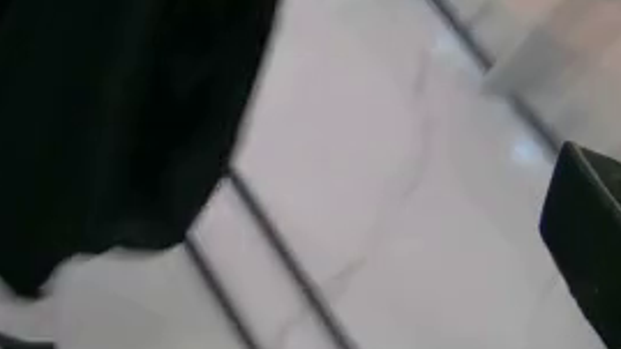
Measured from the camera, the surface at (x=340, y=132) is 1.47m away.
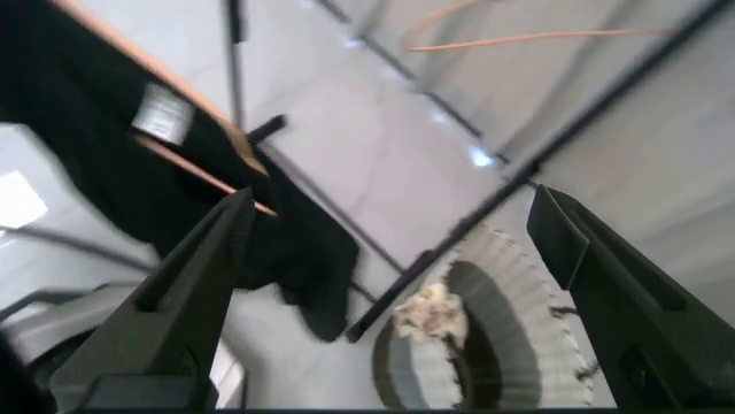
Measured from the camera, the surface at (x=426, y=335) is 0.72m away.
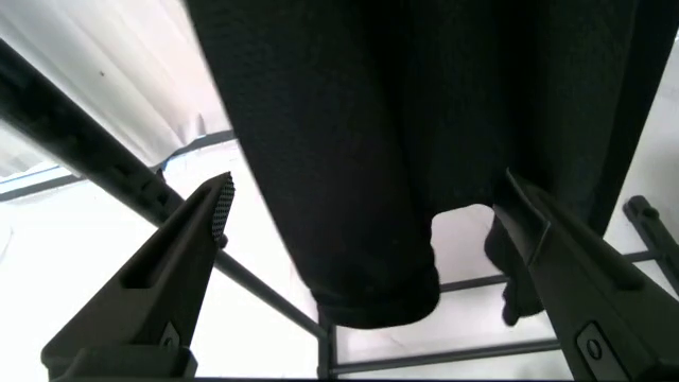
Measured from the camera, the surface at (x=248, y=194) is 1.16m away.
